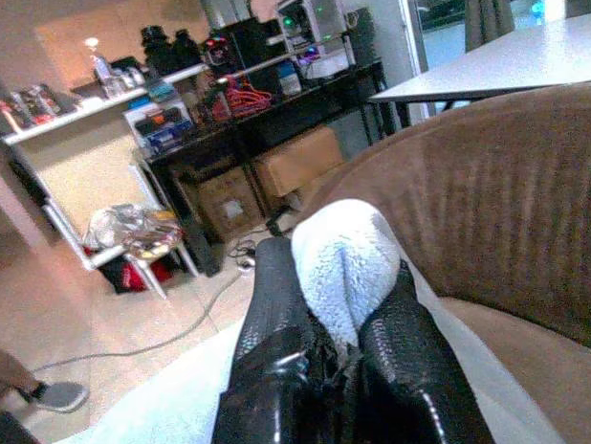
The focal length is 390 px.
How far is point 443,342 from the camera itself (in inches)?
2.45

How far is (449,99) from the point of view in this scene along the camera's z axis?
91.0cm

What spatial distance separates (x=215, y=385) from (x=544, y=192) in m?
0.67

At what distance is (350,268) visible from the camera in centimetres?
6.6

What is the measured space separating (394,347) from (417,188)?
748 millimetres

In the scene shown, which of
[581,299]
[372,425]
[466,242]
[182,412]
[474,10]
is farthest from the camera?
[474,10]

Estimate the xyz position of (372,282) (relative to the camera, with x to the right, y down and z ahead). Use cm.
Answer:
(1.3, 1.0, 6.5)

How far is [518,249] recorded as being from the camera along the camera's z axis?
0.65 m

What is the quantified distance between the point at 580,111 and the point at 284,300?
2.283 feet

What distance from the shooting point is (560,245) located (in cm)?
59.1

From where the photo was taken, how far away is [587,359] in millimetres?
589

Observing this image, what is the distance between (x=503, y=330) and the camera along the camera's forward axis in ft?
2.22

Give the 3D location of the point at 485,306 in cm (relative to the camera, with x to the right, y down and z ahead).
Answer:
(36.7, 16.4, 74.7)

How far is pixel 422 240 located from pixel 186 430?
75.1 centimetres

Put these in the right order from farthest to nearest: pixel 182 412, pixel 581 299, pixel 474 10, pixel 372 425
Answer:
pixel 474 10 > pixel 581 299 > pixel 182 412 > pixel 372 425

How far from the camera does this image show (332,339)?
0.07 metres

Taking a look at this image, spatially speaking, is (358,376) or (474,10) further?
(474,10)

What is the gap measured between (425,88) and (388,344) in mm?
1069

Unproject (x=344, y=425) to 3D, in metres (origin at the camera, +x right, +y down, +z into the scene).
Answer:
(0.008, 0.032, 0.061)

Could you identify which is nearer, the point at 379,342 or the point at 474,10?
the point at 379,342

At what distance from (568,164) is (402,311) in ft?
2.14

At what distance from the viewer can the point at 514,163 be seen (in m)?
0.64

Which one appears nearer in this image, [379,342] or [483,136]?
[379,342]
